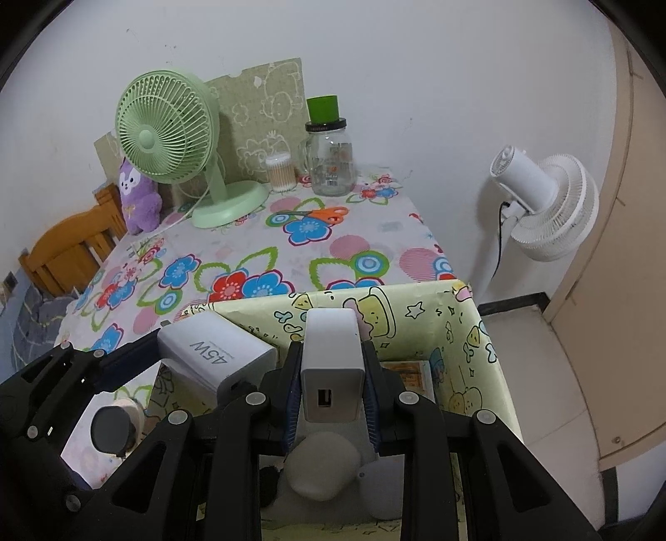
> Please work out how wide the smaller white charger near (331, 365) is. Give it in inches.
1.0 in or so.
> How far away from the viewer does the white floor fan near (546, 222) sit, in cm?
The depth is 39.9 cm.
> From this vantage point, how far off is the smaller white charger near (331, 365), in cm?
I'd estimate 9.7 cm.
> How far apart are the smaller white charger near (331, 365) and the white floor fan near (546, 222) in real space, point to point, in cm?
They're about 58.3 cm apart.
